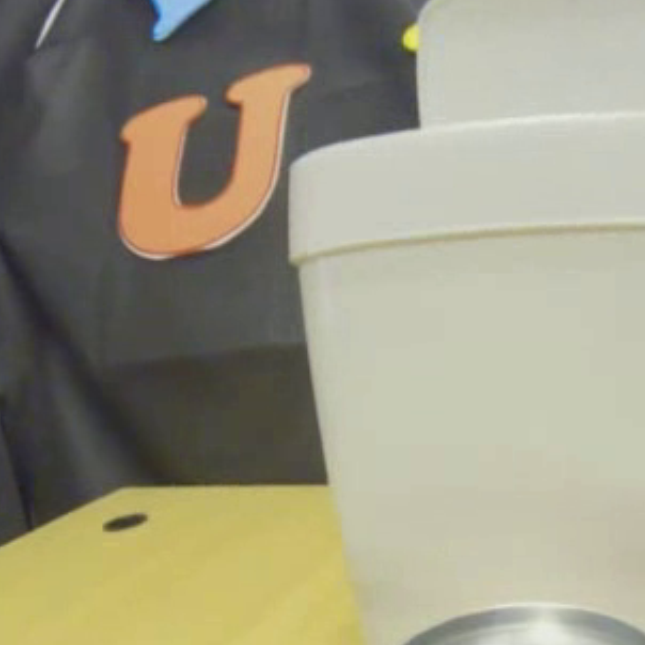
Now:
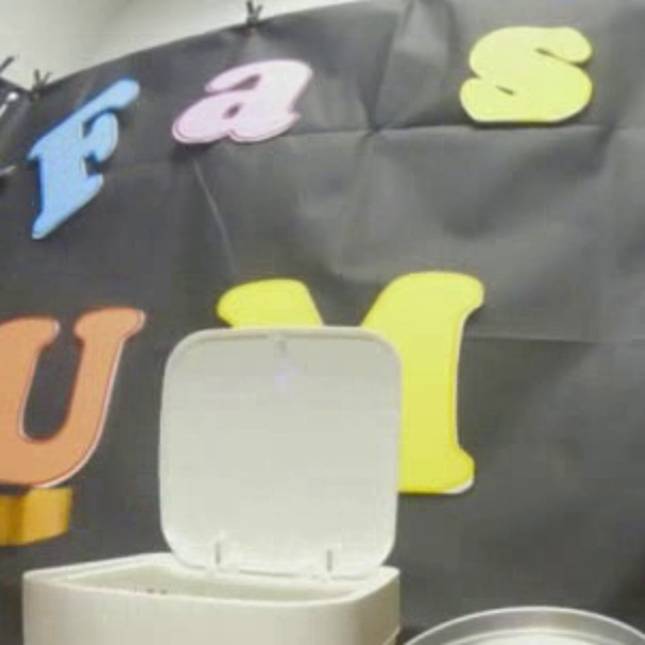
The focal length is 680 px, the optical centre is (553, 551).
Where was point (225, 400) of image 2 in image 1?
[507, 44]
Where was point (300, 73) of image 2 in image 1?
out of view
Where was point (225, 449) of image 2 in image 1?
[514, 92]
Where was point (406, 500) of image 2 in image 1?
out of view
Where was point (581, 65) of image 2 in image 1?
out of view
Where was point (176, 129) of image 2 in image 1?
out of view
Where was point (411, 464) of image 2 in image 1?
out of view
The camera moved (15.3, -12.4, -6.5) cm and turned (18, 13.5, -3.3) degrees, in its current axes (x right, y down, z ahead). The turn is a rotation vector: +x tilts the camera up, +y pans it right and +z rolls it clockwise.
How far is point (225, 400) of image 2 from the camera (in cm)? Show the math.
Match in image 1: (507, 44)
Lens distortion: too large to triangulate
Estimated depth: about 46.1 cm
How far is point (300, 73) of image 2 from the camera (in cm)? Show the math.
Match in image 1: out of view, so can't triangulate
Estimated depth: about 77.7 cm
